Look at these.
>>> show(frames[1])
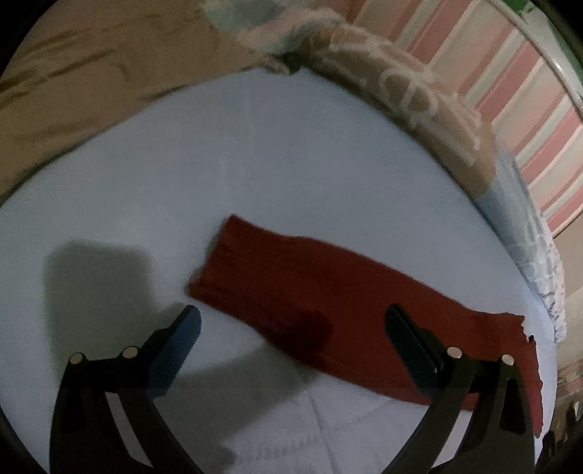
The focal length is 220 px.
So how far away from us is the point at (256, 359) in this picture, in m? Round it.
0.12

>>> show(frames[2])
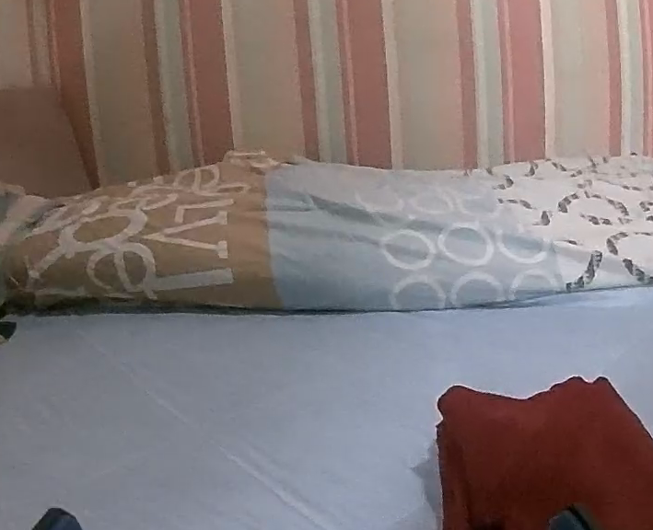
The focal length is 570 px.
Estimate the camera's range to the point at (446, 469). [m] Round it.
0.50

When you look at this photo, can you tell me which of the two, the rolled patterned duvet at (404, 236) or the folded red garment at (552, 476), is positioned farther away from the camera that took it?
rolled patterned duvet

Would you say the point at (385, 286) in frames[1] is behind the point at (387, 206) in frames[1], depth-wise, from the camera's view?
Nope

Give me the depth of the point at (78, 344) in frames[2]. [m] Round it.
0.91

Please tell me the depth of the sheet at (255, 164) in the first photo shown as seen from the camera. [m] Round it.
0.21

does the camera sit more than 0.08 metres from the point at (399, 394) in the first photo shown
Yep

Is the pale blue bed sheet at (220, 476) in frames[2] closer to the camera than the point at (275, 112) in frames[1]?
Nope

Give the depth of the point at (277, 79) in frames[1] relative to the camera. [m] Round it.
0.34

